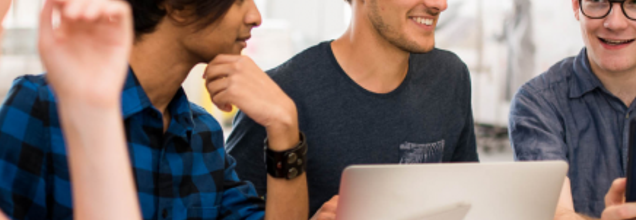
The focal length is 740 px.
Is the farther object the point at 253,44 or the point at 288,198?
the point at 253,44

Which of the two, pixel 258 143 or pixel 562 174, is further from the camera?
pixel 258 143

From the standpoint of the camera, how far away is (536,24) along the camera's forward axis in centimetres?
701

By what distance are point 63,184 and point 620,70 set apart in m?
1.19

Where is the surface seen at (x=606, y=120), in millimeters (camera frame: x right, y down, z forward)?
(627, 21, 1682)

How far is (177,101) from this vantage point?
1283mm

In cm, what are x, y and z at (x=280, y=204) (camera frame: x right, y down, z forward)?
(-6, 16, 128)

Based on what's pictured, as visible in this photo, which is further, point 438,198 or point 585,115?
point 585,115

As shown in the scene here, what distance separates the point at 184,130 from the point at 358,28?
653mm

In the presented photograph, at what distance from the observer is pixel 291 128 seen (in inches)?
50.4

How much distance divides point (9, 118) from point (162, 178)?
0.87 ft

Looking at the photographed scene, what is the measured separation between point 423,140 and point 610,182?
41 cm

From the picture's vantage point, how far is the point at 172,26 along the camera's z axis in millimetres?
1233

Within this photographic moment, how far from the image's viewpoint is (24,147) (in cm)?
110

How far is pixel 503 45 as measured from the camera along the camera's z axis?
263 inches

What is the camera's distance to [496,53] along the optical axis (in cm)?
678

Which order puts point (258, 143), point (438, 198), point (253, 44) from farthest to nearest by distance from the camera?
point (253, 44), point (258, 143), point (438, 198)

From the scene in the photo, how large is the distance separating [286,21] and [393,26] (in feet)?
19.2

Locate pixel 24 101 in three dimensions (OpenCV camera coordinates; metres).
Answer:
(-0.45, -0.01, 1.12)

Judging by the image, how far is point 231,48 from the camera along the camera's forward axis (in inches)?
50.9

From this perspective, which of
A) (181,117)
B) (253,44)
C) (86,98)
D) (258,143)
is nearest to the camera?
(86,98)

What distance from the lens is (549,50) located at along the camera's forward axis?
6.86m

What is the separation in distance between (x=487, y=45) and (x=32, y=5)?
13.3 ft
